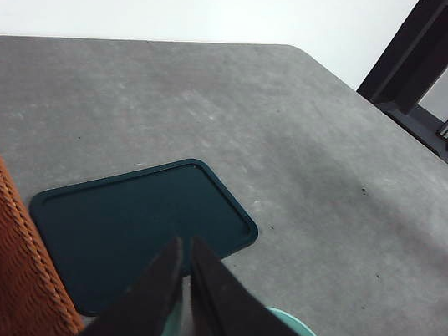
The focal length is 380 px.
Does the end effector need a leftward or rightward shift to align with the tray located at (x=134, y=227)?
left
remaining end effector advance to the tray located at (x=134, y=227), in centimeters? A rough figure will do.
30
